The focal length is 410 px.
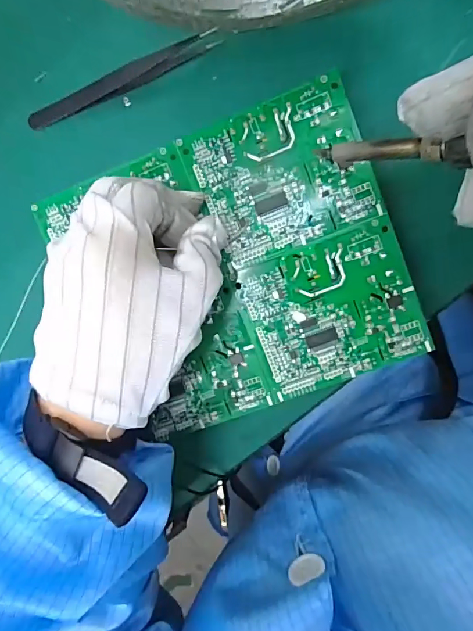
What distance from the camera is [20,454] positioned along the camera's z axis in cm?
17.9

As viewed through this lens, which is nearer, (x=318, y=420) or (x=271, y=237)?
(x=271, y=237)

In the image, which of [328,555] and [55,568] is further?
[328,555]

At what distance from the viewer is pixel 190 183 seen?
0.239m

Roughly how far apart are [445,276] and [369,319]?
0.192ft

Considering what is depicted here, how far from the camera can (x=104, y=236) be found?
0.582 feet

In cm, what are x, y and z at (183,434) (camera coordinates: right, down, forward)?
(-3.4, 7.6, 26.4)

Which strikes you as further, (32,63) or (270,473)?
(270,473)

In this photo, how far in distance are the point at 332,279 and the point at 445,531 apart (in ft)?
0.459

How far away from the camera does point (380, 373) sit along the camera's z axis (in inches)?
15.56

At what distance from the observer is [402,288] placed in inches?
9.26

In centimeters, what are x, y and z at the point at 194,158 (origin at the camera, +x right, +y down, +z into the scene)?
(-2.4, -9.1, 23.8)

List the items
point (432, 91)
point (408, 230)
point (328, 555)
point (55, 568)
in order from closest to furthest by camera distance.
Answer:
point (432, 91), point (55, 568), point (328, 555), point (408, 230)

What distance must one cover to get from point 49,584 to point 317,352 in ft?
0.586

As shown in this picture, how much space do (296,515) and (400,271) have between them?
0.526 feet

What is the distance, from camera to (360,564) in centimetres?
21.1

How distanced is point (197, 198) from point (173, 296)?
7.1cm

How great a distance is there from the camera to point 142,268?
0.180 metres

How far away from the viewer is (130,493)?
172 millimetres

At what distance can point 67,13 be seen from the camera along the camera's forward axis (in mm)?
257

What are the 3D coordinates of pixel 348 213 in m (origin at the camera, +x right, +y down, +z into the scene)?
(0.064, -0.058, 0.233)

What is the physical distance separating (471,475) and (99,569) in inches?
7.77

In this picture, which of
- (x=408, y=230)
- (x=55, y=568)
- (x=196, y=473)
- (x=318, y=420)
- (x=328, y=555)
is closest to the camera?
(x=55, y=568)
